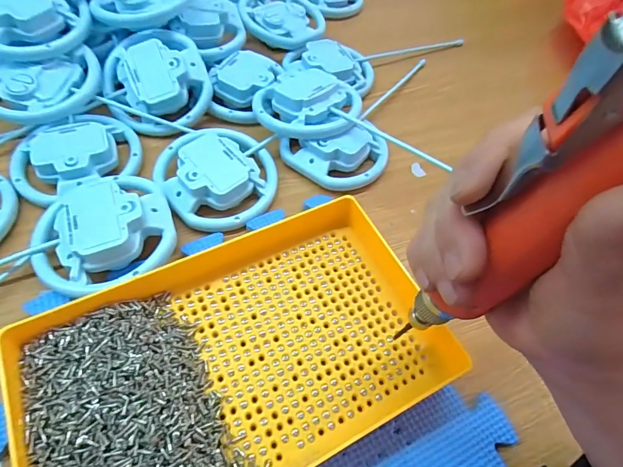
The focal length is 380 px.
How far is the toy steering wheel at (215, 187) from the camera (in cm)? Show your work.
Edge pixels: (152, 176), (278, 176)
Real span ≈ 11.1 cm
Span in pixels = 278 - 152 = 126 px
Distance from the camera = focal length * real span / span in pixels = 380 * 11.1 / 126 = 33.5 cm
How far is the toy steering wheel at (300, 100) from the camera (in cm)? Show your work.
Edge pixels: (252, 107), (362, 101)
Real span ≈ 10.6 cm
Span in pixels = sqrt((362 - 252)^2 + (107 - 101)^2) = 110 px
Distance from the camera = focal length * real span / span in pixels = 380 * 10.6 / 110 = 36.6 cm
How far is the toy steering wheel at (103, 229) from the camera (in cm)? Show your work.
Edge pixels: (30, 259), (169, 207)
Real span ≈ 11.2 cm
Span in pixels = sqrt((169 - 30)^2 + (259 - 207)^2) = 148 px
Distance from the camera = focal length * real span / span in pixels = 380 * 11.2 / 148 = 28.8 cm
